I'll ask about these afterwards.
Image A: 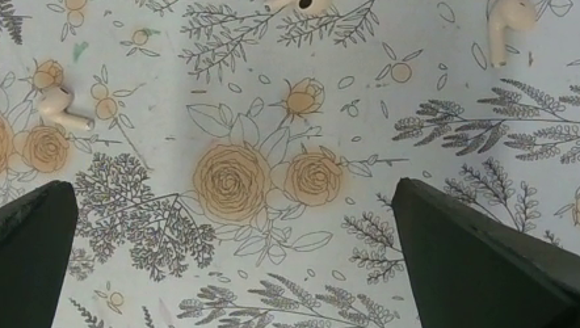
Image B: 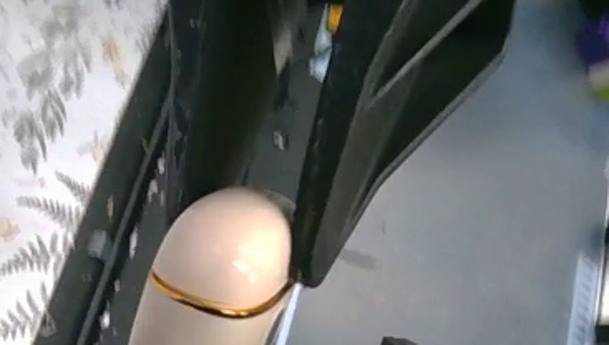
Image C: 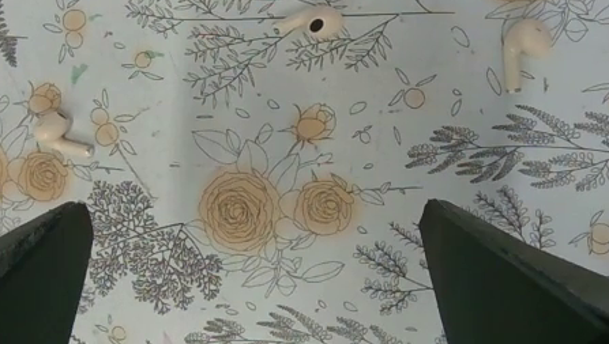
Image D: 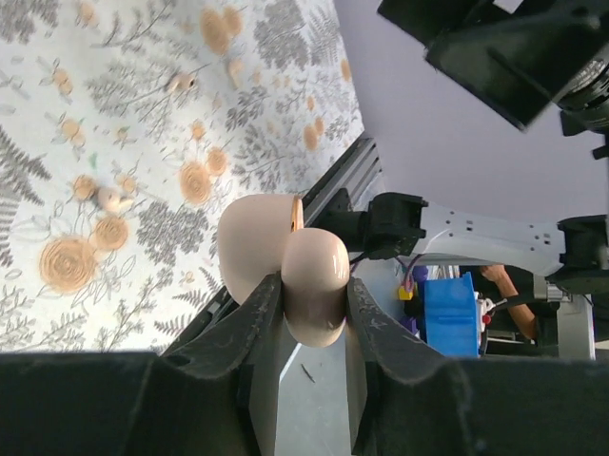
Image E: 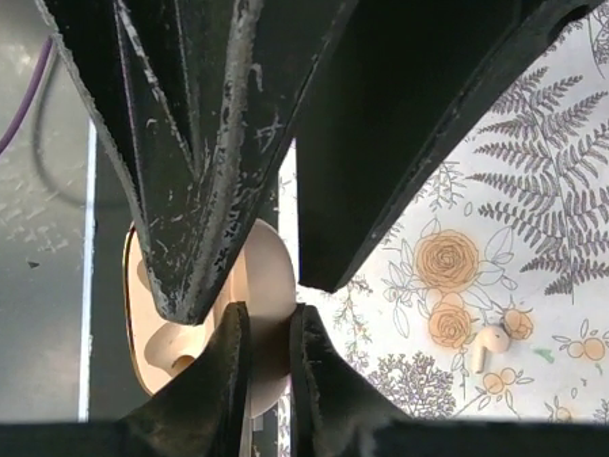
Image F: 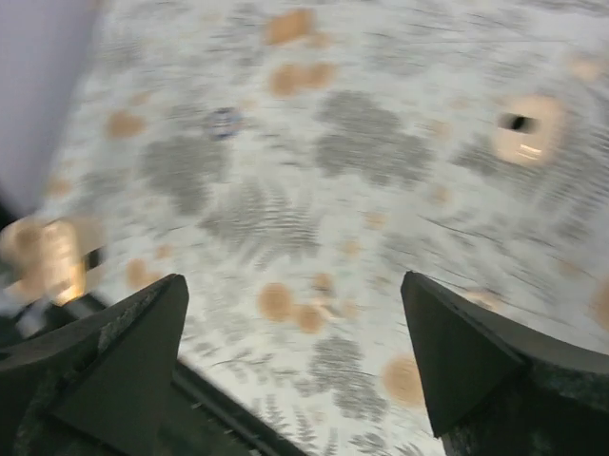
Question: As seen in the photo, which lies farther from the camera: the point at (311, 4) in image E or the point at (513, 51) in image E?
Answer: The point at (513, 51) in image E

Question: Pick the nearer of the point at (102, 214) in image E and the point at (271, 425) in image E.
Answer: The point at (271, 425) in image E

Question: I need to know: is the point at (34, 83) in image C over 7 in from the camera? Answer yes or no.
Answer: Yes

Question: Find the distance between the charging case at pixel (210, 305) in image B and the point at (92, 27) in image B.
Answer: Around 12.9 in

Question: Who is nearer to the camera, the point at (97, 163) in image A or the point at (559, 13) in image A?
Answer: The point at (559, 13) in image A

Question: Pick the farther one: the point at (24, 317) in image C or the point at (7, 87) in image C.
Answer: The point at (7, 87) in image C

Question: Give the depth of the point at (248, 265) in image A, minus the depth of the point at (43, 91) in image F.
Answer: -15.1 in

